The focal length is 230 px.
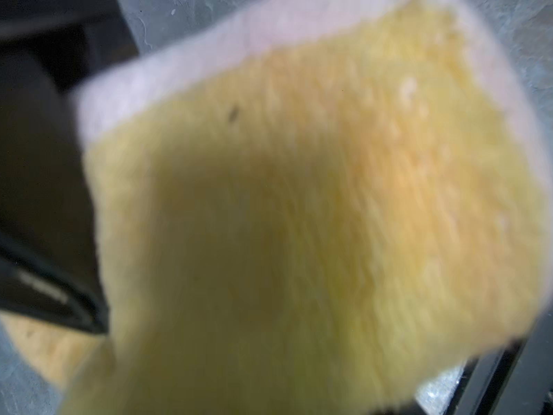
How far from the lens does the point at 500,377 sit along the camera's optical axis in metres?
0.156

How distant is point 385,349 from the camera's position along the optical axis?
7.1 cm

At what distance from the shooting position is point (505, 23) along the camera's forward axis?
174 millimetres

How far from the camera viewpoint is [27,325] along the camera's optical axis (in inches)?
3.60

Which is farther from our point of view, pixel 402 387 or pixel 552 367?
pixel 552 367

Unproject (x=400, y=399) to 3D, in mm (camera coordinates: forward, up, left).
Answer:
(66, -52, -36)

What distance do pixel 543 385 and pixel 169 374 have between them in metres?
0.231

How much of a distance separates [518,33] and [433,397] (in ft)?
0.852

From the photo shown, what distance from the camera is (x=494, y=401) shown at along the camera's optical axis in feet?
0.513

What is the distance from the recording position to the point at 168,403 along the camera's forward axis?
6.2 cm

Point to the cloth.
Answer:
(310, 215)

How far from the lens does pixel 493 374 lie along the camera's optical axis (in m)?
0.158

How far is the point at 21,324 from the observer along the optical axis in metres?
0.092

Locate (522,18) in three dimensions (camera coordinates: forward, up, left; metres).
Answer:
(0.171, 0.130, -0.180)

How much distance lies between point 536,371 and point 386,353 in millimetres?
170

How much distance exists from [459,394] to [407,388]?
152mm
